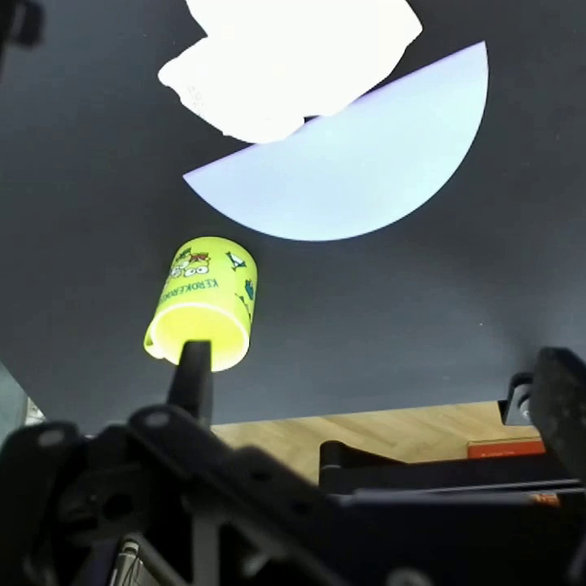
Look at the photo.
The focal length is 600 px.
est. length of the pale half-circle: 8.9 in.
